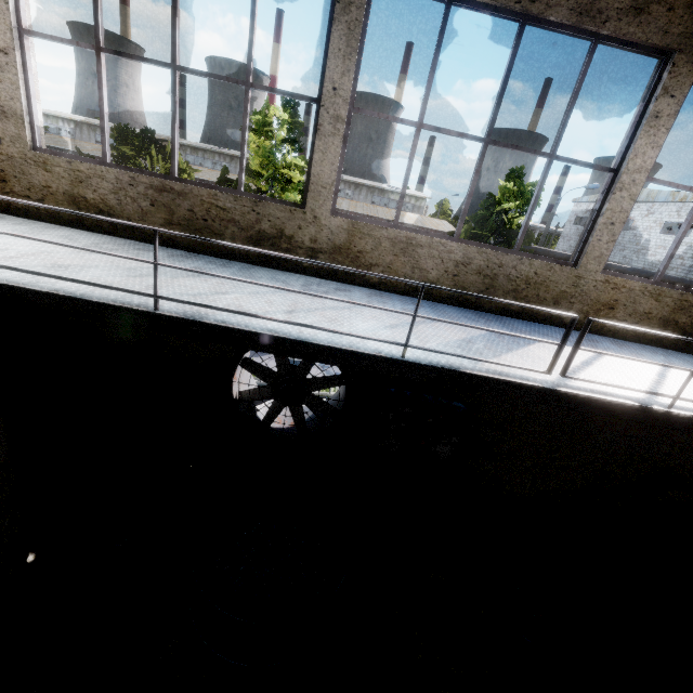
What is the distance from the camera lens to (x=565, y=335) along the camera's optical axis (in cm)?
292

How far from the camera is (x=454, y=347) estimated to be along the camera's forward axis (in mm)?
3586

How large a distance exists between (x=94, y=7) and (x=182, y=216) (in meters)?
2.41

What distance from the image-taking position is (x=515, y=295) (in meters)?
5.30

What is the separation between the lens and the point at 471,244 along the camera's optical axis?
509 centimetres

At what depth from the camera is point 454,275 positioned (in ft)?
17.1

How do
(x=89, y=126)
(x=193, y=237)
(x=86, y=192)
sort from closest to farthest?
(x=193, y=237) < (x=86, y=192) < (x=89, y=126)

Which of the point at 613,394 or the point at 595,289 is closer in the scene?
the point at 613,394

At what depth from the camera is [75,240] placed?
14.5 ft

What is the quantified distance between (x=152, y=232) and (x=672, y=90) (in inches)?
278

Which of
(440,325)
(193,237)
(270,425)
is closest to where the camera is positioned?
(193,237)

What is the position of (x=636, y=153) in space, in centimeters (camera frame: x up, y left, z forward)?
(254, -381, 455)

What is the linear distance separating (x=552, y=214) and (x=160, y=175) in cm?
2863

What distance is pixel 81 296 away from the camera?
9.41 ft

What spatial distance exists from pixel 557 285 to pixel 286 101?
18.9m

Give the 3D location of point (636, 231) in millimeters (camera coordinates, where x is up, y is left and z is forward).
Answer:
(10879, -27325, 32688)

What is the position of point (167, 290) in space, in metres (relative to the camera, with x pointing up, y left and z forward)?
(0.55, 1.76, 3.40)

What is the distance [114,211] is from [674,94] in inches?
295

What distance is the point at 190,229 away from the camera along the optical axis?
500 centimetres

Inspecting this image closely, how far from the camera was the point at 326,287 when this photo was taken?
483 centimetres

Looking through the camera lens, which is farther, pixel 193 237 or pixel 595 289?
pixel 595 289

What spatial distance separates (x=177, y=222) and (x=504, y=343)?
15.4 feet

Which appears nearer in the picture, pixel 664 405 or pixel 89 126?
pixel 664 405
